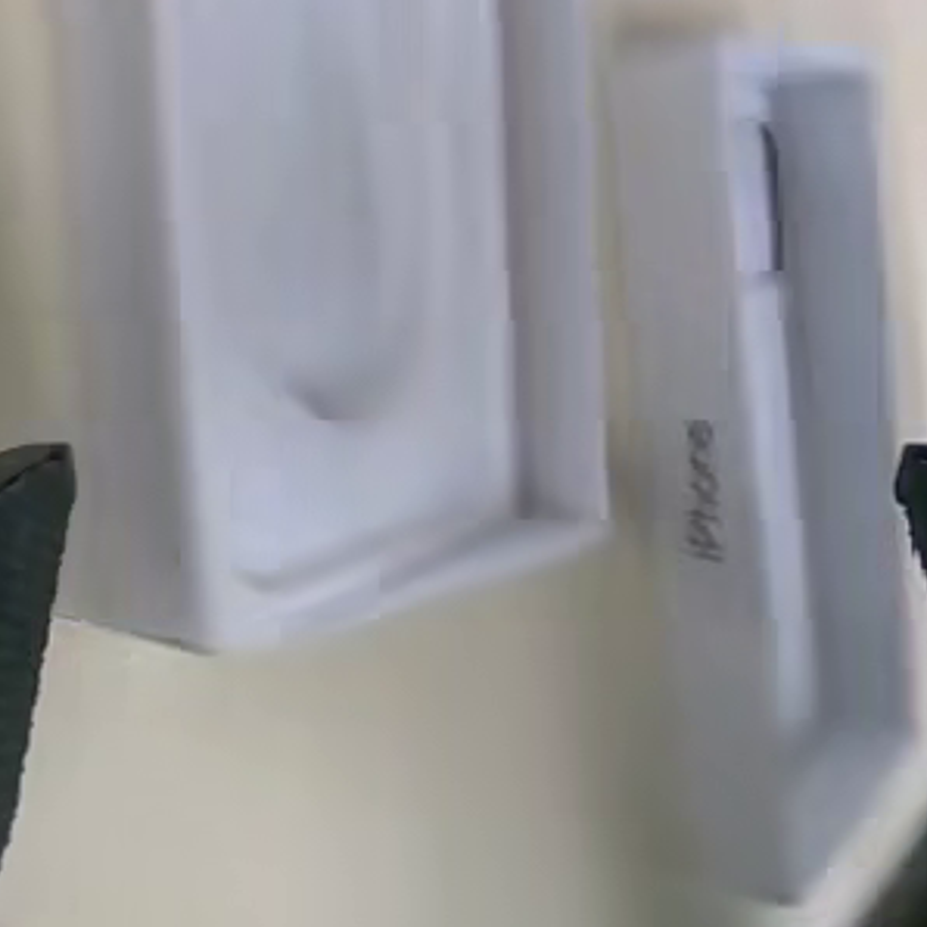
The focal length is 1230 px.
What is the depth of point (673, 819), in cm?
26.3
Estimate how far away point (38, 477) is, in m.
0.09
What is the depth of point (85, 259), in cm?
14.6
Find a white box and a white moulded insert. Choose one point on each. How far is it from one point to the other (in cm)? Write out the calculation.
White box: pixel (769, 682), depth ≈ 26.5 cm
White moulded insert: pixel (321, 10), depth ≈ 17.8 cm
Difference in the image plane ≈ 15.1 cm
Depth difference = 26.5 - 17.8 = 8.7 cm
Distance = √(difference in the image plane² + depth difference²) = √(15.1² + 8.7²) = 17.4 cm
